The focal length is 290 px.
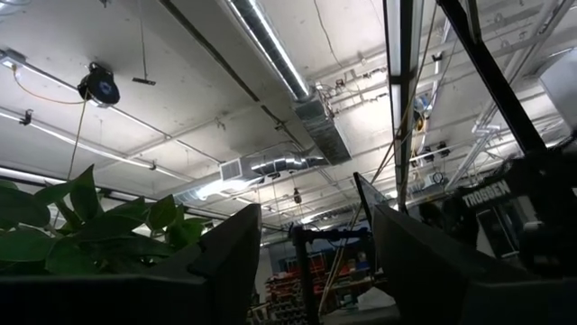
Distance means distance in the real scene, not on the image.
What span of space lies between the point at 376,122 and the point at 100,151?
3.269 meters

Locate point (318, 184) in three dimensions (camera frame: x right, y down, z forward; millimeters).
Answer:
(501, 352, 5295)

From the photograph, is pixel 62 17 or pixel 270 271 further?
pixel 270 271

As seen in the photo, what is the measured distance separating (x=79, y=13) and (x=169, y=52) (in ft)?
1.965

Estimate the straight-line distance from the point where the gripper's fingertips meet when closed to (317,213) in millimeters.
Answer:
5929

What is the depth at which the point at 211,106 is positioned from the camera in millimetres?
2982

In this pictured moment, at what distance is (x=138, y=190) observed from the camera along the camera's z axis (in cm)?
412.0

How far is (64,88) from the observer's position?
7.901 feet

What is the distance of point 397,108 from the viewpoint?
241.5 centimetres

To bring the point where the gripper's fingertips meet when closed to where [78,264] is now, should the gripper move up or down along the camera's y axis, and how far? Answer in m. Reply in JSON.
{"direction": "down", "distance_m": 0.026}

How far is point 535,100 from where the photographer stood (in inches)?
150.63

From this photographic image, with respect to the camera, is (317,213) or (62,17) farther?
(317,213)

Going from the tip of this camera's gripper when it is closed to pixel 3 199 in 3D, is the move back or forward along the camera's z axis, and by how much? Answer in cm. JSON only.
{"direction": "forward", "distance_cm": 2.7}

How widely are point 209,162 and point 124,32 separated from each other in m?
2.053

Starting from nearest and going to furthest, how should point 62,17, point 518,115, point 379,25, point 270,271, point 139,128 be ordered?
point 518,115 → point 62,17 → point 379,25 → point 139,128 → point 270,271

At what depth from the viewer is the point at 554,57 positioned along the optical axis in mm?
3208

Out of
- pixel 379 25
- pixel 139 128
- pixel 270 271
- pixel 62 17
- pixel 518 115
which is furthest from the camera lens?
pixel 270 271

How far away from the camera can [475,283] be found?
5.5 cm

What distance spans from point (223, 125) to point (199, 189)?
104.2cm

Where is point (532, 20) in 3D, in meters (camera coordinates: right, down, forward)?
(2.144, -1.285, 2.566)

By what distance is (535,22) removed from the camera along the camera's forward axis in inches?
98.74

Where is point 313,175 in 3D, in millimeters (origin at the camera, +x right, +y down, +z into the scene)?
(376, 176, 4932)

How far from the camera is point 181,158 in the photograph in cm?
371.2

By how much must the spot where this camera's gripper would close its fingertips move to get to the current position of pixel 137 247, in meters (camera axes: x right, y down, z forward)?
(-0.095, 0.027, 0.051)

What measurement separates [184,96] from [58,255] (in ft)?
9.510

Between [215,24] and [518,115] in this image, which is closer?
[518,115]

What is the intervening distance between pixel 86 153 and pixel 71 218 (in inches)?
148.60
